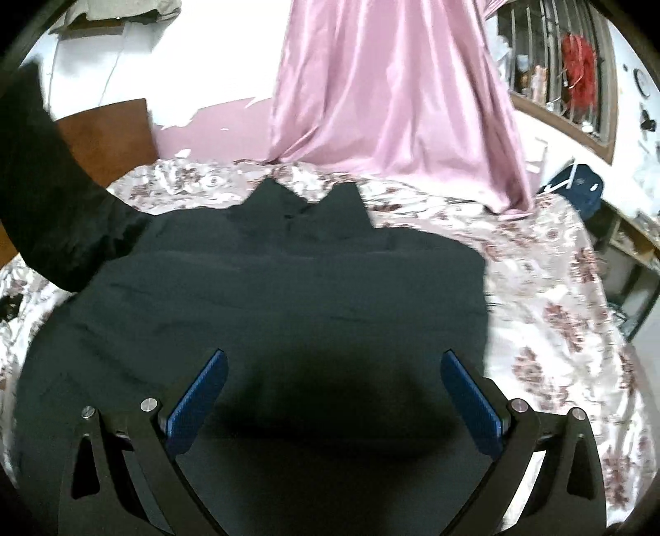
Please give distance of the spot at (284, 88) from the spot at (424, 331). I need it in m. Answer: 0.975 meters
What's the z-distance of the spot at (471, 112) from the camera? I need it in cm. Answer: The spot at (471, 112) sits about 68.4 centimeters away.
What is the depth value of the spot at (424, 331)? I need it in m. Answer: Around 0.218 meters.
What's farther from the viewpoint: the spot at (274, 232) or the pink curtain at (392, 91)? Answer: The pink curtain at (392, 91), by depth.
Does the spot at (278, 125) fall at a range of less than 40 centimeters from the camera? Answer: no
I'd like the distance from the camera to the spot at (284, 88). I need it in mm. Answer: That's 752 millimeters.
